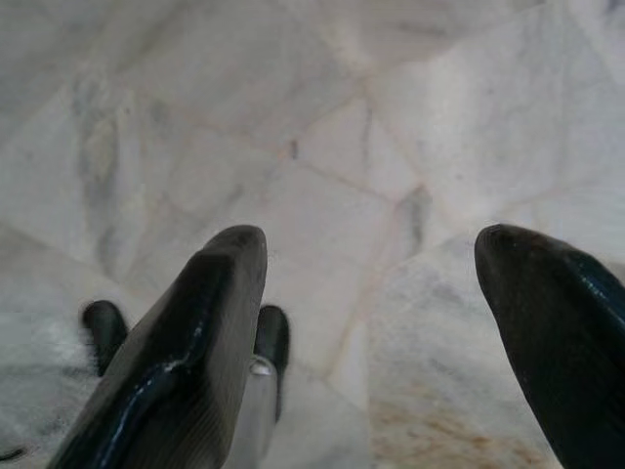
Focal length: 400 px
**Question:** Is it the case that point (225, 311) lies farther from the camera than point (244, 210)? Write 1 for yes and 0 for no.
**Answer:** 0

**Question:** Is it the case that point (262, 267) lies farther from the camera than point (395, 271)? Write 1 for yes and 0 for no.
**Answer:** 0

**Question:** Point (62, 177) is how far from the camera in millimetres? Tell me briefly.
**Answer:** Its depth is about 729 millimeters.

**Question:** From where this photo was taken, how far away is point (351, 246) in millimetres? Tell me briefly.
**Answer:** It's roughly 682 millimeters from the lens.

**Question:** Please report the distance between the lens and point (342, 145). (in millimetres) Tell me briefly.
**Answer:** About 704 millimeters.

